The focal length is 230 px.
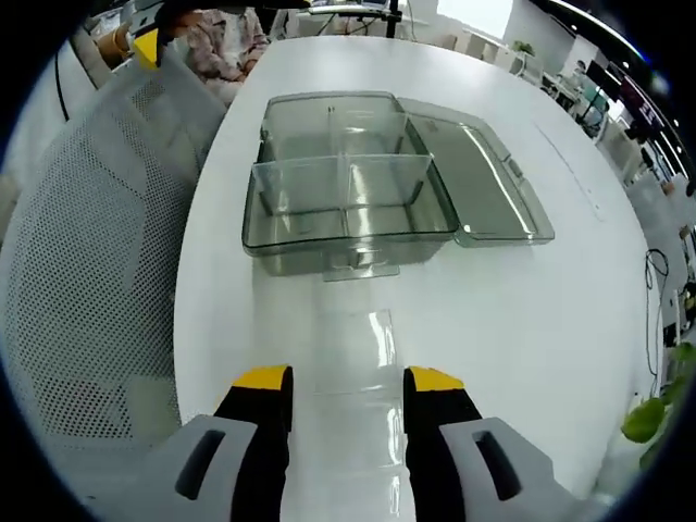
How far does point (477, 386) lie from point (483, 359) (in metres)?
0.020

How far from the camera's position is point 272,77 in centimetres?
27.8

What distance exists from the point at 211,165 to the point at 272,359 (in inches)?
7.70

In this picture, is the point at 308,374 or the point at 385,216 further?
the point at 385,216

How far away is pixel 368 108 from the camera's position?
0.183m

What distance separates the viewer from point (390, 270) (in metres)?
0.109

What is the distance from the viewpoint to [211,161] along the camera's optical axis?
19.2cm

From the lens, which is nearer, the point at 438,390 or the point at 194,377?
the point at 438,390

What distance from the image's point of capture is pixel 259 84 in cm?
26.9

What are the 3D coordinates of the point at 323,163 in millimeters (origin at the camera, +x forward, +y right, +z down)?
(125, -15, -60)

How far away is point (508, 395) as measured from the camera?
119 millimetres

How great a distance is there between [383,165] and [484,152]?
13.0cm

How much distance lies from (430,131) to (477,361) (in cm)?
19.7

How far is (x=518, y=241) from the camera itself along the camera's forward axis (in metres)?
0.130

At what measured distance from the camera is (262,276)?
14.8 centimetres

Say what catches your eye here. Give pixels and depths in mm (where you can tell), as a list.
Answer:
- faint clear strip (364, 349)
- box (271, 234): 156 mm
- mesh chair (88, 271)

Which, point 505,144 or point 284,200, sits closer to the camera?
point 284,200

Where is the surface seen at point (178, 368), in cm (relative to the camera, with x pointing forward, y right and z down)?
(11.8, -12.1, 7.3)
